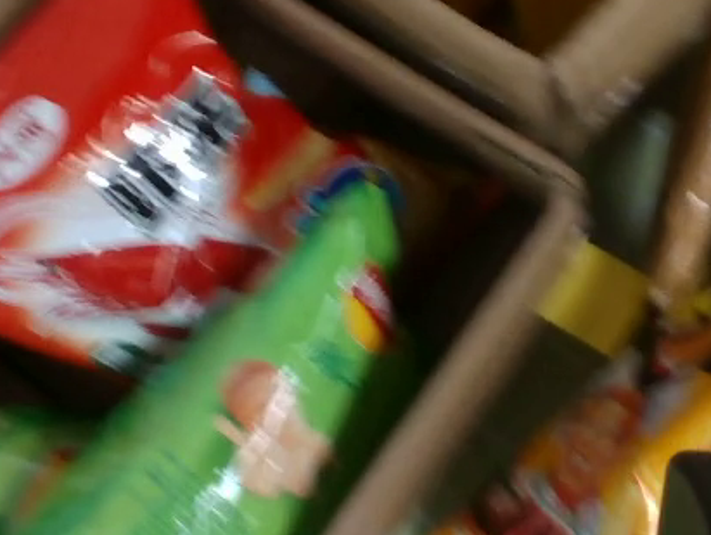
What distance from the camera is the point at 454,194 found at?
0.411 meters

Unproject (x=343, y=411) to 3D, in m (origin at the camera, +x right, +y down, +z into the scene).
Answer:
(-0.004, 0.047, 0.338)

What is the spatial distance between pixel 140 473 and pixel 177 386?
30 millimetres

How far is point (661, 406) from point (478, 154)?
0.380 ft

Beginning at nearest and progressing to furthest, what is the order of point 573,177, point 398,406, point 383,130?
point 573,177 < point 398,406 < point 383,130

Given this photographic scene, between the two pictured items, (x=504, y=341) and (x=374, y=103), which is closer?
(x=504, y=341)

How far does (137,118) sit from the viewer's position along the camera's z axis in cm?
33.5

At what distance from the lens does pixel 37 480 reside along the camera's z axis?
36.9cm

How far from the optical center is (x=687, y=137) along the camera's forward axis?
0.421m

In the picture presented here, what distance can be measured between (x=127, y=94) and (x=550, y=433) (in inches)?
8.29

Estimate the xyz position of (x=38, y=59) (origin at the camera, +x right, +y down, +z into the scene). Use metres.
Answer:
(-0.101, -0.066, 0.333)

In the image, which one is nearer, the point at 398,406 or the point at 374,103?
the point at 398,406

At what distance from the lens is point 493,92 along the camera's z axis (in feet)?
0.979

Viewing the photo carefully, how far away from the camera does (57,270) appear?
0.345 m

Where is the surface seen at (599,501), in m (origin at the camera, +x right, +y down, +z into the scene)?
(0.087, 0.084, 0.379)

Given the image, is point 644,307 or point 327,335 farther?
point 644,307

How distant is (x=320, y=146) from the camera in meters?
0.387

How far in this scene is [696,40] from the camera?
1.441ft

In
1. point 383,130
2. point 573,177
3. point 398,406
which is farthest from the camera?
point 383,130

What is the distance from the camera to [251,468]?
32.5 cm

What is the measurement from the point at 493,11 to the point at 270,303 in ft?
0.512

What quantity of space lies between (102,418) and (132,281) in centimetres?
9.0

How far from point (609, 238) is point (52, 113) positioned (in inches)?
9.61
